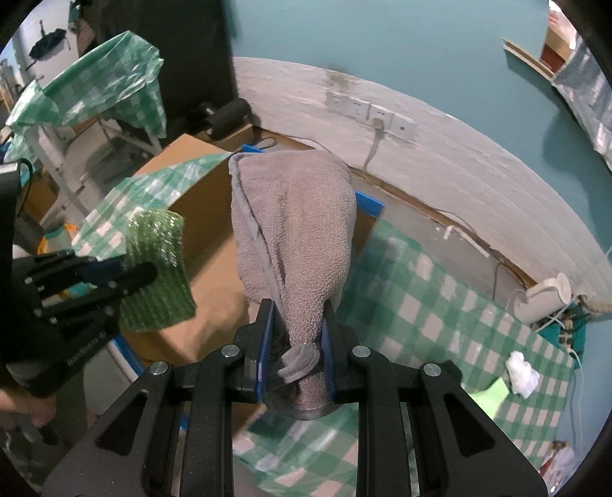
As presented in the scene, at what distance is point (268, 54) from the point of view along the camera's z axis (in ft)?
2.310

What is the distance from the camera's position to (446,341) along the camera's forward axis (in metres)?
0.277

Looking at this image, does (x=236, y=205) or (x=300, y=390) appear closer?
(x=300, y=390)

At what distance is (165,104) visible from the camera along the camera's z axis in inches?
27.79

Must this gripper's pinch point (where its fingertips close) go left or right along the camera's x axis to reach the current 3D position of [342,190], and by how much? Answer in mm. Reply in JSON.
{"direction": "right", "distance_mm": 30}

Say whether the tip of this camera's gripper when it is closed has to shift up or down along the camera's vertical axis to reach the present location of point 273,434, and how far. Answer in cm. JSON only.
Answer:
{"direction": "down", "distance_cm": 19.0}

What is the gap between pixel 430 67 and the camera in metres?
0.439

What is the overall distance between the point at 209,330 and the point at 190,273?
97 mm

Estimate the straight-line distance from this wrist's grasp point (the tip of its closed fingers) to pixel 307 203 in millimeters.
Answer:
66

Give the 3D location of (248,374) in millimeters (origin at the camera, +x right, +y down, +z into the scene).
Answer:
(-15, 42, 69)

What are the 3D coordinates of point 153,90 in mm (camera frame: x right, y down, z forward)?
(-396, -435, 456)

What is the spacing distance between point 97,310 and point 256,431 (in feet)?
0.770

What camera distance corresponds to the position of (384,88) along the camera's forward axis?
0.588 m

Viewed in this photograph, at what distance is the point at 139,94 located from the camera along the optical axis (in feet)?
1.458

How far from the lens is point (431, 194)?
780 millimetres

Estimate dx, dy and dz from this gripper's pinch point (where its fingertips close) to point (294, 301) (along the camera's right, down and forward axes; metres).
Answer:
(-0.002, -0.011, -0.019)

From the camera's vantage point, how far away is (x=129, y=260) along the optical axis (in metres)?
0.151

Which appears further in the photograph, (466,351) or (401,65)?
(401,65)

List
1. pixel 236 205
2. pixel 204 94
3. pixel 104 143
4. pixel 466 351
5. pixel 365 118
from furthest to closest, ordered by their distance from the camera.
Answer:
1. pixel 104 143
2. pixel 204 94
3. pixel 365 118
4. pixel 466 351
5. pixel 236 205

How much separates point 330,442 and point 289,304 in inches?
9.39

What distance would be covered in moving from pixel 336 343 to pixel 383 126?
2.698 ft

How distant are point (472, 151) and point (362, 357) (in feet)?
2.585

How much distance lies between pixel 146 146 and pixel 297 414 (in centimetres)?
101.6

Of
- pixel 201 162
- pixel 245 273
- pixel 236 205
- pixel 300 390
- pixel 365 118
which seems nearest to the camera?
pixel 300 390

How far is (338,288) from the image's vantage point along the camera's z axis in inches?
4.69

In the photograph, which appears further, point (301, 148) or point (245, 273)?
point (301, 148)

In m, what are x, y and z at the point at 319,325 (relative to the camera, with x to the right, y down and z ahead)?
(0.011, 0.036, 0.105)
